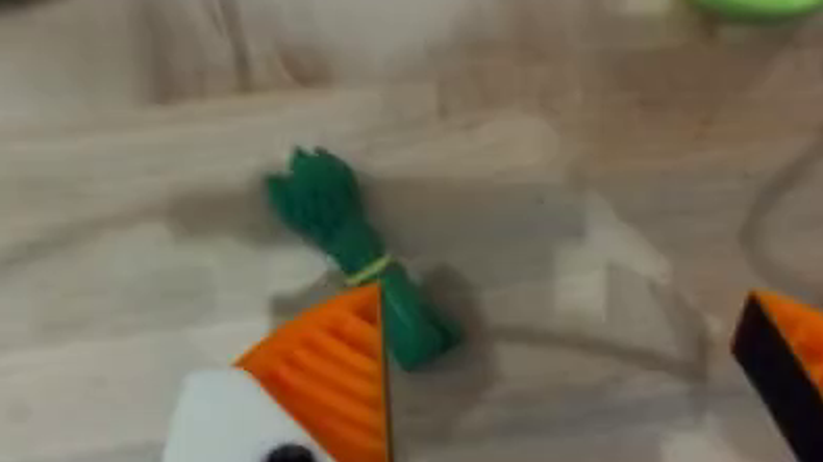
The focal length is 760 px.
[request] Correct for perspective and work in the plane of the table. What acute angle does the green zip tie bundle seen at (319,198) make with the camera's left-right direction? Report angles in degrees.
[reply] 51 deg
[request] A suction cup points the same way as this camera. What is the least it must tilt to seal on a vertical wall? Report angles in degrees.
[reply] 83 deg
